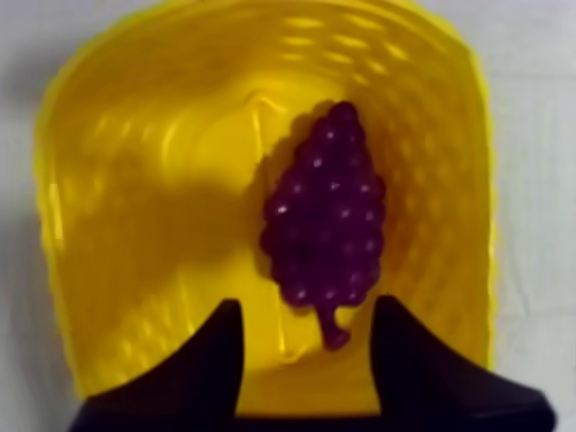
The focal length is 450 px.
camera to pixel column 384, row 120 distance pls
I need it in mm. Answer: 242 mm.
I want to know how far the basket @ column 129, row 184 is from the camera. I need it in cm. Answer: 24.9 cm.
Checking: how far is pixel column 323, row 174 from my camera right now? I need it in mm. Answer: 240 mm.
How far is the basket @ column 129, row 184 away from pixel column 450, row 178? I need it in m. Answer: 0.175 m.
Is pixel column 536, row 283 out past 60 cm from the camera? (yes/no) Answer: No.
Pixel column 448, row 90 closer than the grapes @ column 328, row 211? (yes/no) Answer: Yes.
